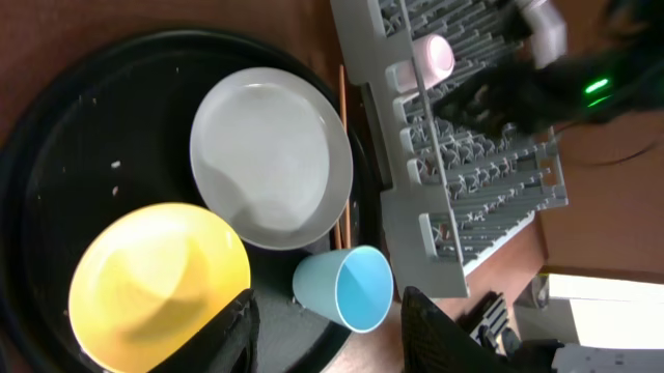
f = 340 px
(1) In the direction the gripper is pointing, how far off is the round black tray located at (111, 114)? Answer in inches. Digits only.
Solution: 7.7
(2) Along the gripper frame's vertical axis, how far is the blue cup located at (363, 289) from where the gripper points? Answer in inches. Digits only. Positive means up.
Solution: -6.9
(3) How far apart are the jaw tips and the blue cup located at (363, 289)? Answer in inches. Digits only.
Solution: 10.4
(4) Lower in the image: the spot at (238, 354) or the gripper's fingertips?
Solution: the spot at (238, 354)
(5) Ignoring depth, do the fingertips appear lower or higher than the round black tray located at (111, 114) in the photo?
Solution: lower
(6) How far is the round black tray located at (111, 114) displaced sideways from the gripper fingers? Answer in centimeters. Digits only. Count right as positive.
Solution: -17.7
